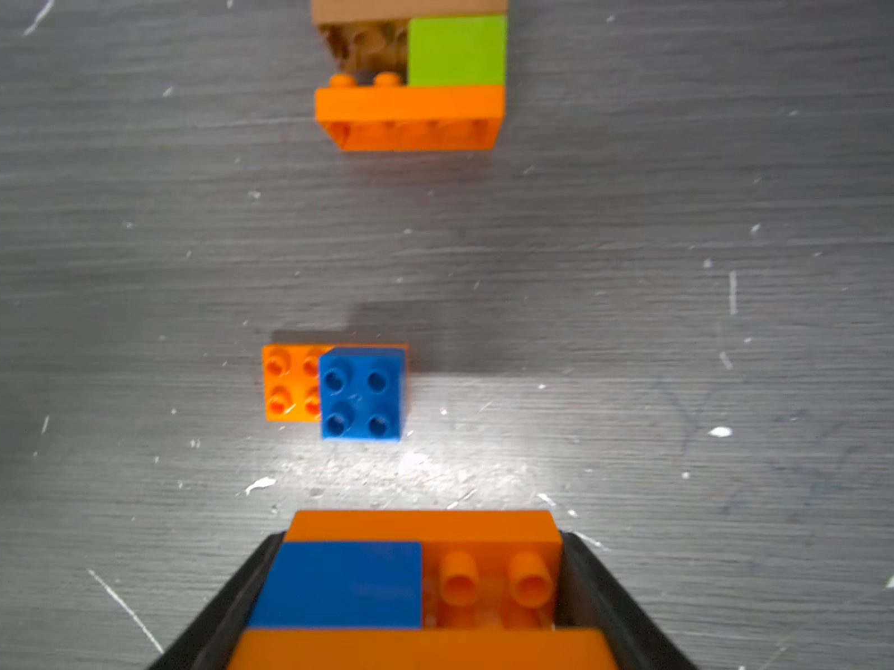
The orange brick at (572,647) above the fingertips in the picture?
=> No.
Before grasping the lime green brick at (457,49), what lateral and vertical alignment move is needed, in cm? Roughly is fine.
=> Correction is 1 cm to the right and 11 cm up.
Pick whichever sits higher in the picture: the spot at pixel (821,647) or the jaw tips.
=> The jaw tips are higher in the picture.
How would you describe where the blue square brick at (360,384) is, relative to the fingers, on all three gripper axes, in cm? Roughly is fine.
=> The move is 3 cm to the left, 1 cm up and 6 cm forward.
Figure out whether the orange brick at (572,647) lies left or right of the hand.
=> Hmm, right.
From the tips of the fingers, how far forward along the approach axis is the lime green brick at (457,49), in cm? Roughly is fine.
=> Still 8 cm.
